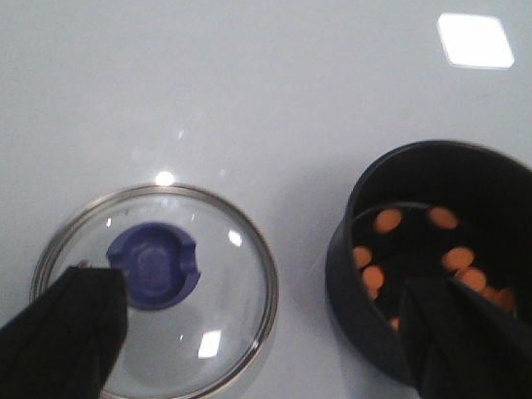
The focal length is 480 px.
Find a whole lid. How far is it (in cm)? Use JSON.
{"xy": [205, 344], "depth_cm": 34.1}
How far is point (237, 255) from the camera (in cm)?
37.4
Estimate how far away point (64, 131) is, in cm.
40.6
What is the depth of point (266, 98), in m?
0.451
